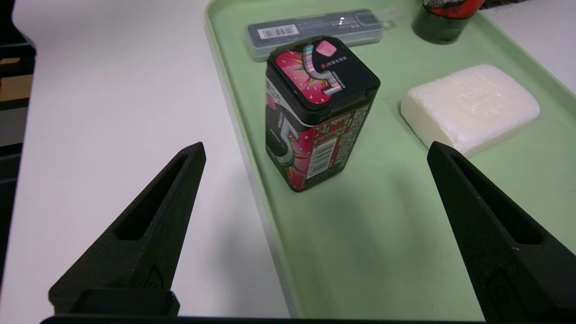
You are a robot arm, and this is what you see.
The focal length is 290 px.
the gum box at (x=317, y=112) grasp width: 0.05 meters
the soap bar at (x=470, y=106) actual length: 0.09 meters
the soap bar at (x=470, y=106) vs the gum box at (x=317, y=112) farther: The soap bar
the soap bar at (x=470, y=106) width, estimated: 0.06 meters
